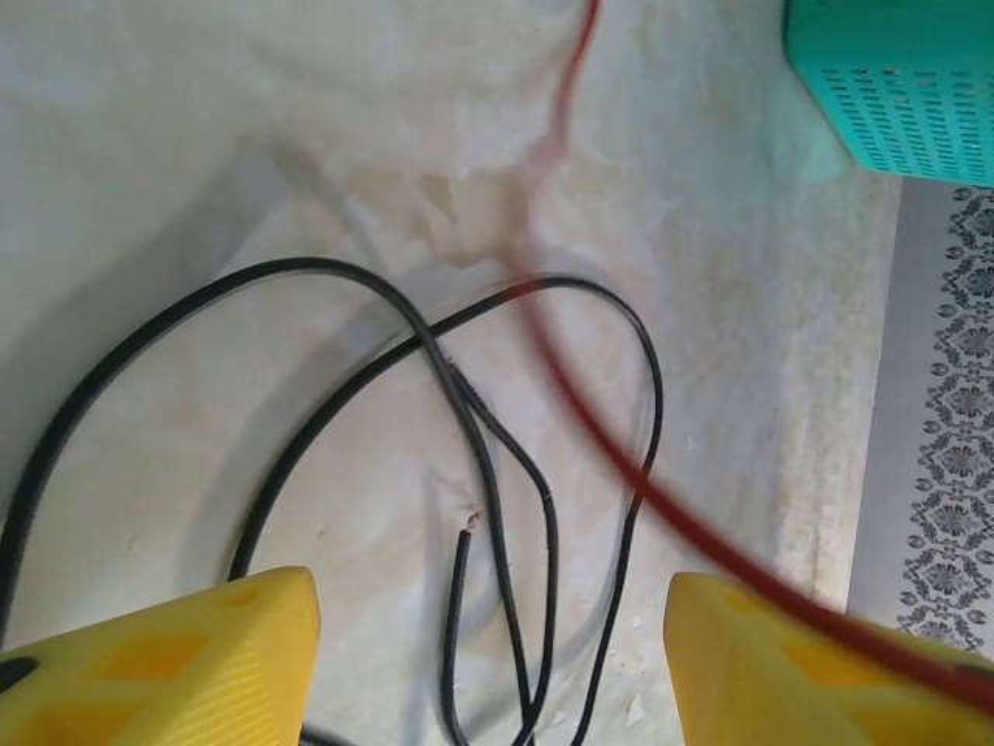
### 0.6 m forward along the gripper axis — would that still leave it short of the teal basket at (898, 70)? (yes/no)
No.

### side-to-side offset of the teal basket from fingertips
Right by 0.186 m.

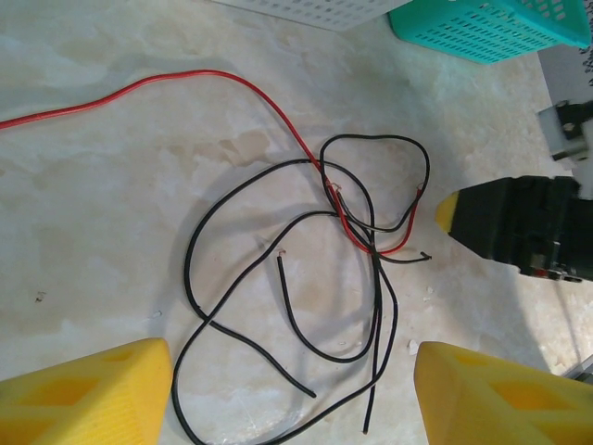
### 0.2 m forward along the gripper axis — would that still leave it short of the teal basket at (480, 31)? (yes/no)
Yes.

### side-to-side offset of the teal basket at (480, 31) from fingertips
Right by 0.192 m.

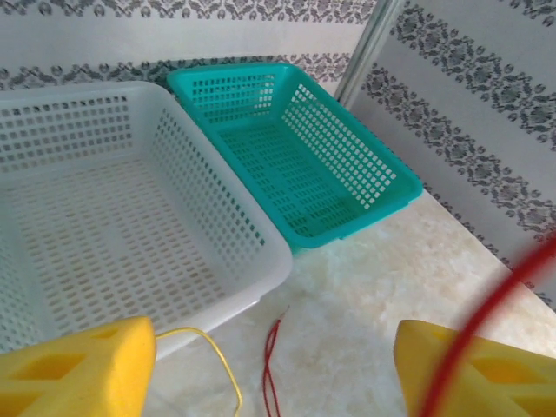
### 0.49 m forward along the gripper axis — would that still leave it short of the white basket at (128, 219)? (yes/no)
No.

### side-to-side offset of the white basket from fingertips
Left by 0.189 m.

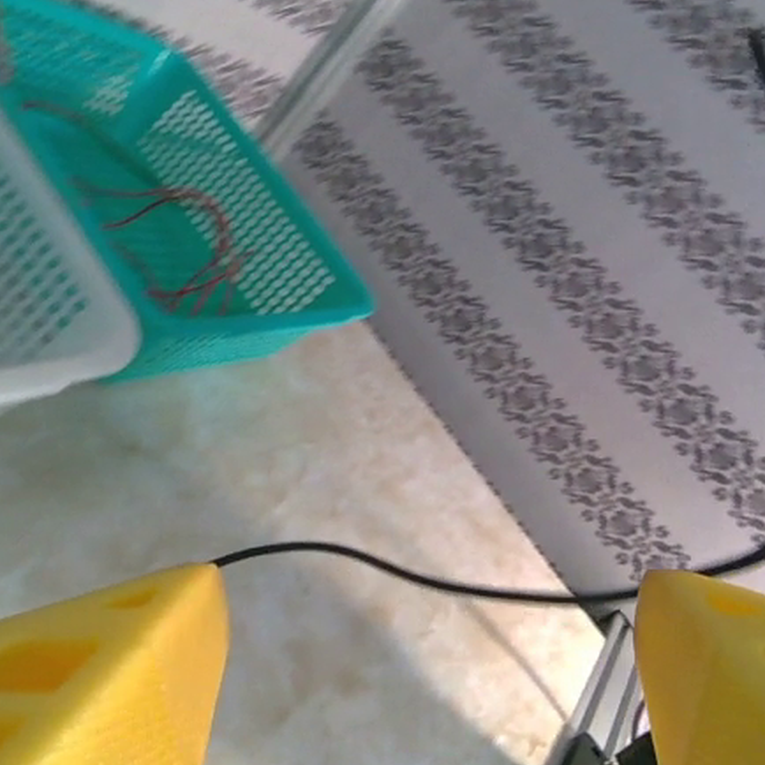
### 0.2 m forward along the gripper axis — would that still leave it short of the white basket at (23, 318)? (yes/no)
Yes.

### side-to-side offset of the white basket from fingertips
Left by 0.231 m.

